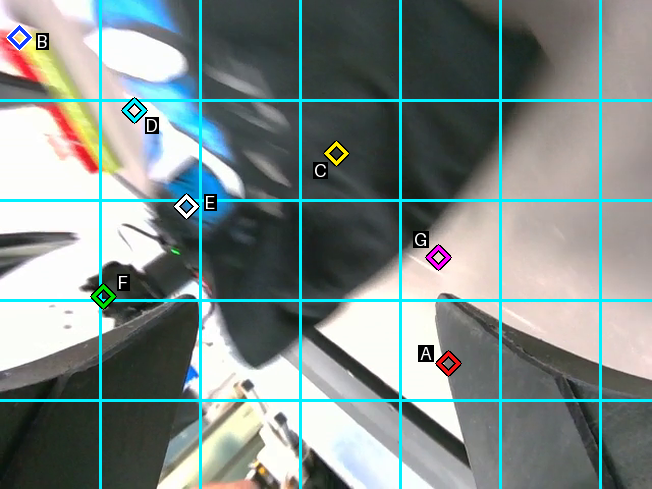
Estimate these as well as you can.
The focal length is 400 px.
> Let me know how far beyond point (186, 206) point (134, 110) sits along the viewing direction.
About 4.6 inches further away.
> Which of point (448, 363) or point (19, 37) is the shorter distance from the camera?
Point (448, 363).
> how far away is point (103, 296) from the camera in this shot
That's 20.4 inches.
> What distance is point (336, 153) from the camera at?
Estimated at 6.7 inches.
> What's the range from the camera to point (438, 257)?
It's roughly 7.8 inches from the lens.
